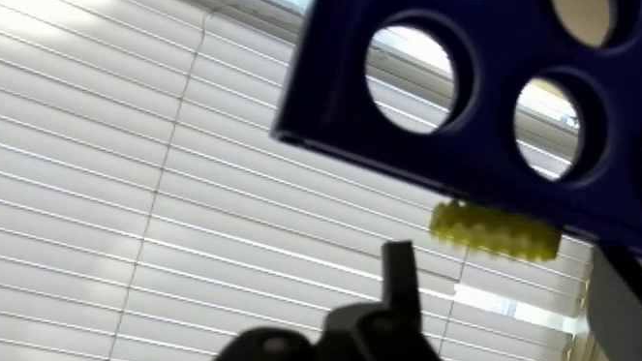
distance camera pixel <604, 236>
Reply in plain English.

In this image, the depth of pixel <604, 236> is roughly 15.6 cm.

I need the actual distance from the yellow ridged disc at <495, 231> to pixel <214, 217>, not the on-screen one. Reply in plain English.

The segment joining the yellow ridged disc at <495, 231> and pixel <214, 217> has a length of 52.1 cm.

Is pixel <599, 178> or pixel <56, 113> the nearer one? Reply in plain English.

Between pixel <599, 178> and pixel <56, 113>, the lens is nearest to pixel <599, 178>.

